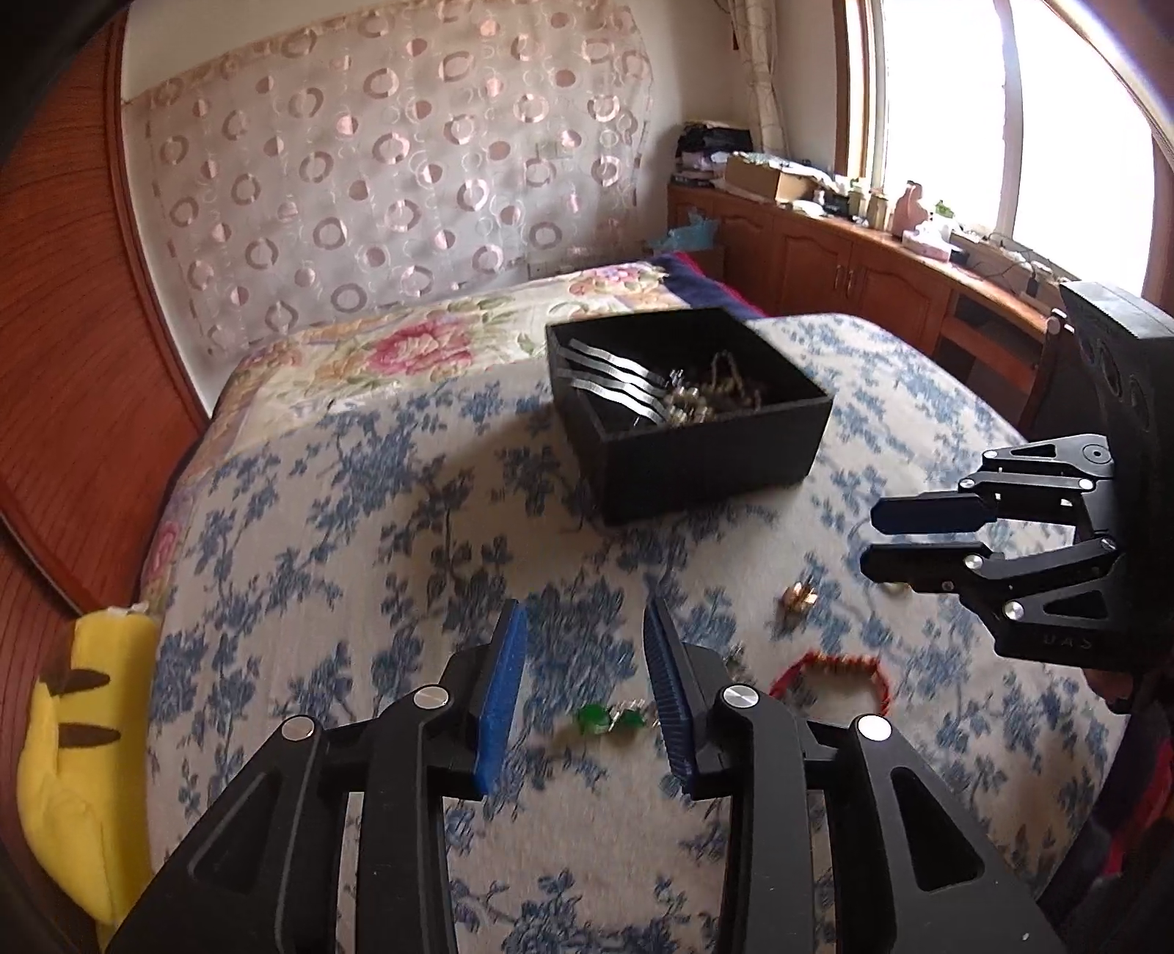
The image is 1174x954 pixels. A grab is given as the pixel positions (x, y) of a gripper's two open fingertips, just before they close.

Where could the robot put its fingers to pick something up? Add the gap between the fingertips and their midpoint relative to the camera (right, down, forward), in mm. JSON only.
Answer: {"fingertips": [[594, 788], [611, 655]], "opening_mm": 55, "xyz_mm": [6, 83, 156]}

